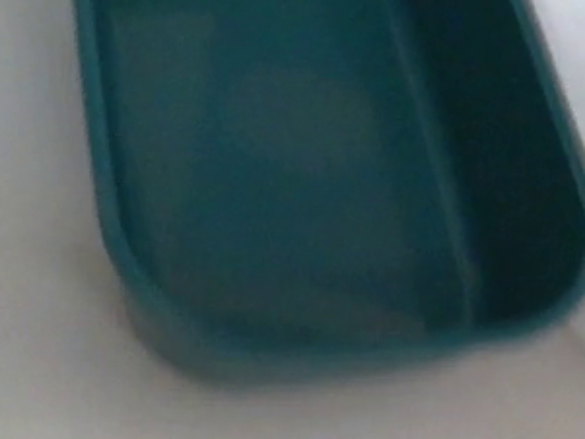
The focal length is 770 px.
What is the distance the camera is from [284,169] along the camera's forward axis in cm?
30.9

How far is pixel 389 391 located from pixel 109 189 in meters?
0.128

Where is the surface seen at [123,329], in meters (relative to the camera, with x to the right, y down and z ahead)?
(-0.057, 0.038, 0.262)

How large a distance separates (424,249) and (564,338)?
70 mm

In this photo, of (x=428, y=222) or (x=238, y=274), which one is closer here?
(x=238, y=274)

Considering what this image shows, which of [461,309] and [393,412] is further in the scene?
[461,309]

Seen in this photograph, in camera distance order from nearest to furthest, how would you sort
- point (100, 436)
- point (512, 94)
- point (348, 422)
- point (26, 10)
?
point (100, 436) → point (348, 422) → point (512, 94) → point (26, 10)

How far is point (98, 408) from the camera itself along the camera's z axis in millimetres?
247

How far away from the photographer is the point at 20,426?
0.782 ft

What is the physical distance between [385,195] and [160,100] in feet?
0.317

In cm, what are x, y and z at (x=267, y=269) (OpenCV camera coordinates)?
(-0.9, 1.9, 28.6)

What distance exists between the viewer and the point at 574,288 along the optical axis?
9.46 inches

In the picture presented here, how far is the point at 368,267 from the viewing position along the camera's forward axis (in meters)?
0.296

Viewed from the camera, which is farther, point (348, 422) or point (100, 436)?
point (348, 422)

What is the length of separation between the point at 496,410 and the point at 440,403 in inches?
0.94

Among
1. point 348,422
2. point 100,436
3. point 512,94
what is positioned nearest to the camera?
point 100,436

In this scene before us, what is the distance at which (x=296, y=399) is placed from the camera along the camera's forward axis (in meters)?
0.266

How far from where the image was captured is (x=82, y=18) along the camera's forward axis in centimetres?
23.8

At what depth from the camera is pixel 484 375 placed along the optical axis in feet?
0.949

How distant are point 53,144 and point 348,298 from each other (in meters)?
0.123

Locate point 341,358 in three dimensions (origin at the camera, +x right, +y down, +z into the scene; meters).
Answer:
(0.014, 0.038, 0.207)

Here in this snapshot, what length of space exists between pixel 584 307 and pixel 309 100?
14.1 centimetres

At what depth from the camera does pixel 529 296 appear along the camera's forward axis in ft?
0.876
